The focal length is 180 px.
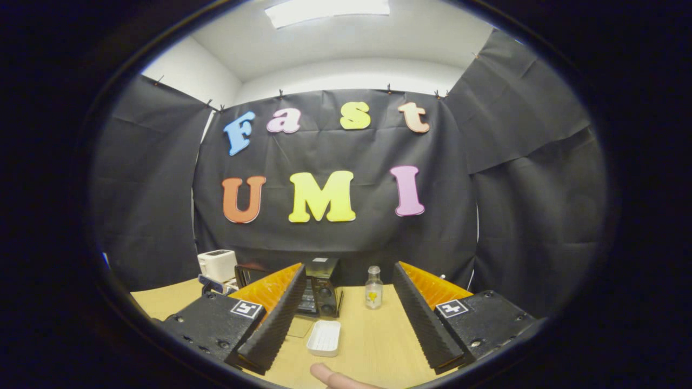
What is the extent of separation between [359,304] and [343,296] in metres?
0.099

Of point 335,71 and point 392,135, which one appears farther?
point 335,71

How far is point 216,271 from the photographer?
23.69 inches

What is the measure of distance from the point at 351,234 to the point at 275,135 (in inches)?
34.64

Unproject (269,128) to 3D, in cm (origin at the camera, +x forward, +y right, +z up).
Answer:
(105.8, -55.4, 56.8)

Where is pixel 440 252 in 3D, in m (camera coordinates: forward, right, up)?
(0.877, 0.556, -0.365)

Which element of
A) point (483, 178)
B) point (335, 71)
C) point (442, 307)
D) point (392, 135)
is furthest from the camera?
point (335, 71)

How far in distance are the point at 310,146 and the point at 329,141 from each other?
124 mm

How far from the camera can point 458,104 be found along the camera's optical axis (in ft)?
2.996

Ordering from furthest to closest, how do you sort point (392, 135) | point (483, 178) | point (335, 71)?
point (335, 71)
point (392, 135)
point (483, 178)

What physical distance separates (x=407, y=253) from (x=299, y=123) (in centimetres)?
116.0

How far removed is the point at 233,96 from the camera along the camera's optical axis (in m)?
1.772

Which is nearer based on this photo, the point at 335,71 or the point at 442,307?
the point at 442,307

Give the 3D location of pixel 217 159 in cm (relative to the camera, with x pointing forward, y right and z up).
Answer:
(100.9, -97.6, 33.6)

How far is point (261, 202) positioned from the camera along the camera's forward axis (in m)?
0.942

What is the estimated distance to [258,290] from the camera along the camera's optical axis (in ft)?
0.298

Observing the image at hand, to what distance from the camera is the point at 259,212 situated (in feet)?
3.051

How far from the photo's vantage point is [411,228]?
915 mm

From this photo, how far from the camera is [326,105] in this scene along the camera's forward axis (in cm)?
110.7

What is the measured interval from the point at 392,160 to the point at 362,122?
37.5cm

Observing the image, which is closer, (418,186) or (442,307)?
(442,307)

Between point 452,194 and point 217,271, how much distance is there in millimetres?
1400

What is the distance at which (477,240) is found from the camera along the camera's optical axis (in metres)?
0.842
